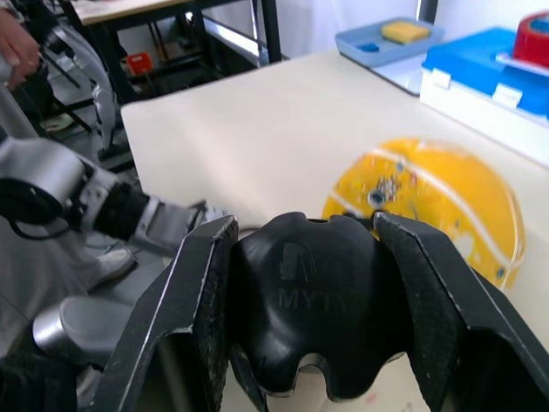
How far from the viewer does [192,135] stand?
65.0 cm

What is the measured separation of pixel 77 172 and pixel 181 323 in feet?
1.099

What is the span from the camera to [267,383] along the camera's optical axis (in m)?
0.070

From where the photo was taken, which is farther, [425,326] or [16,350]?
[16,350]

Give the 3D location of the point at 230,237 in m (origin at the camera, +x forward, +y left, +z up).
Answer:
(0.091, 0.012, -0.008)

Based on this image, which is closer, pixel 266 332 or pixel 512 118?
pixel 266 332

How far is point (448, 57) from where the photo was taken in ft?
1.805

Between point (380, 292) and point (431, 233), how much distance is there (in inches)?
0.69

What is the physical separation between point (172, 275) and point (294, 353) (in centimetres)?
2.9

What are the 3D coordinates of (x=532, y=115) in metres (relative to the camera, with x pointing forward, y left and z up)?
(0.460, -0.353, 0.124)

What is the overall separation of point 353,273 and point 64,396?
44.0cm

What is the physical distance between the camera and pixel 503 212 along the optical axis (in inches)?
10.04

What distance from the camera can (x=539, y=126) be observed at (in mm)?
457

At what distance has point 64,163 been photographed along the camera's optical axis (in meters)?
0.328

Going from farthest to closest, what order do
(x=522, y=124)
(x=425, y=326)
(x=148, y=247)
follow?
(x=522, y=124)
(x=148, y=247)
(x=425, y=326)

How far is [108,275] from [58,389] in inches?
37.07

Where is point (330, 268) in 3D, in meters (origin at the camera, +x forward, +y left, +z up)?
(0.076, -0.013, -0.014)

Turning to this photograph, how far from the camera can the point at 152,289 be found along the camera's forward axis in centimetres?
6.5

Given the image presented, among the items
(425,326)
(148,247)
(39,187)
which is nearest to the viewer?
(425,326)

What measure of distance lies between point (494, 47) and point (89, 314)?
756 millimetres

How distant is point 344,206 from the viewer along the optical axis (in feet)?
1.096

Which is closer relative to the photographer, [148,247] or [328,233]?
[328,233]

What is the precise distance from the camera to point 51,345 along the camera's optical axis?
0.434 metres
